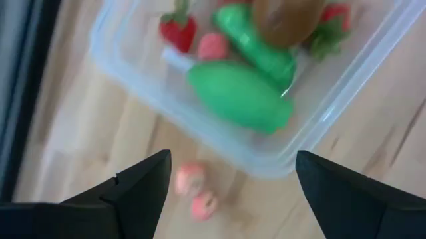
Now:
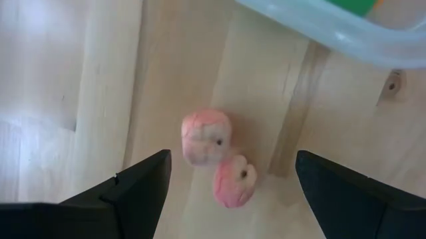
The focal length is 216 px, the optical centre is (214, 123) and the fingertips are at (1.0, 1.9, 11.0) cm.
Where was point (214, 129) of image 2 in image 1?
[195, 178]
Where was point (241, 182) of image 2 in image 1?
[207, 208]
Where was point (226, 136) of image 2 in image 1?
[202, 181]
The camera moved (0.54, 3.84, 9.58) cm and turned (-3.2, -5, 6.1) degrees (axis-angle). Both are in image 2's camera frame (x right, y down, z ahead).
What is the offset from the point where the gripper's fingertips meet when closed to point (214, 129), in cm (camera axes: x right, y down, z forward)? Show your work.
In image 1: (195, 178)
Lens distortion: small
Corrected for the turn = (195, 178) rotated by (3.2, 5, -6.1) degrees = (219, 166)
Shift in y = 166 - 129 = 37 px
Pixels from centre = 166 - 123 = 43 px
Depth = (focal length * move down - pixels from centre * move ahead) / shift = (216 * 3.84 - 43 * 9.58) / 37 = (829.44 - 411.94) / 37 = 417.5 / 37 = 11.3 cm
Right of the camera = (x - centre x) * depth / focal length = (214 - 214) * 11.3 / 216 = 0.0 cm
Down from the camera = (y - centre y) * depth / focal length = (129 - 123) * 11.3 / 216 = 0.3 cm
From the fingertips = (right, down, depth) - fingertips = (0.0, 0.3, 11.3) - (1.0, 1.9, 11.0) = (-1.0, -1.6, 0.3) cm
Between the fingers? maybe
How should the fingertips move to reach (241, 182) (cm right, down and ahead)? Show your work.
In image 1: (207, 208)
Lens distortion: small, but the point shifts too little to triangulate reliably
Estimated depth: about 12.8 cm
Right of the camera = (x - centre x) * depth / focal length = (241 - 214) * 12.8 / 216 = 1.6 cm
Down from the camera = (y - centre y) * depth / focal length = (182 - 123) * 12.8 / 216 = 3.5 cm
From the fingertips = (right, down, depth) - fingertips = (1.6, 3.5, 12.8) - (1.0, 1.9, 11.0) = (0.6, 1.6, 1.8) cm
Between the fingers? no
